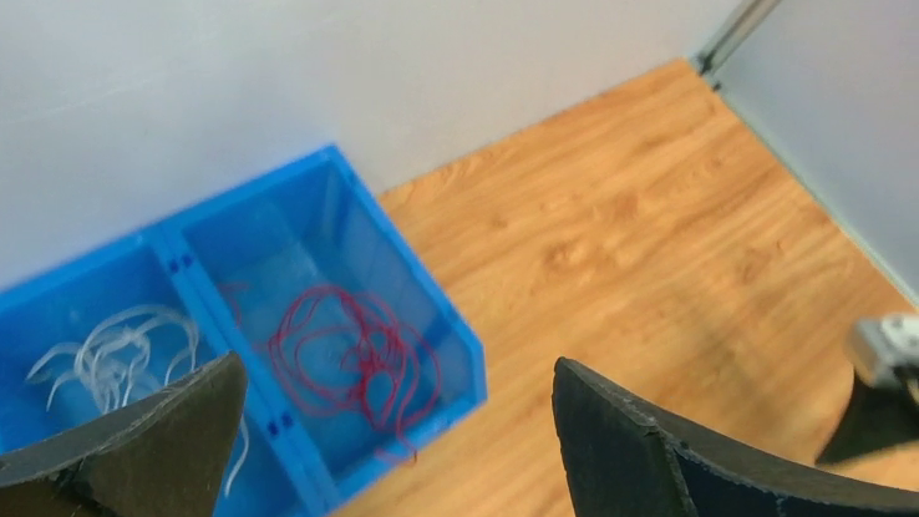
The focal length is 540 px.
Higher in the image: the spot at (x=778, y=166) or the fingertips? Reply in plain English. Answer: The spot at (x=778, y=166) is higher in the image.
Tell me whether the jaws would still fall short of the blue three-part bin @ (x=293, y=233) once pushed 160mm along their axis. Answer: yes
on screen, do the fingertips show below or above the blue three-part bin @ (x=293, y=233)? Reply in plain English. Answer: The fingertips appear below the blue three-part bin @ (x=293, y=233) in the frame.
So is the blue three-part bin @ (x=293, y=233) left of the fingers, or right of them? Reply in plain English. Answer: The blue three-part bin @ (x=293, y=233)? left.
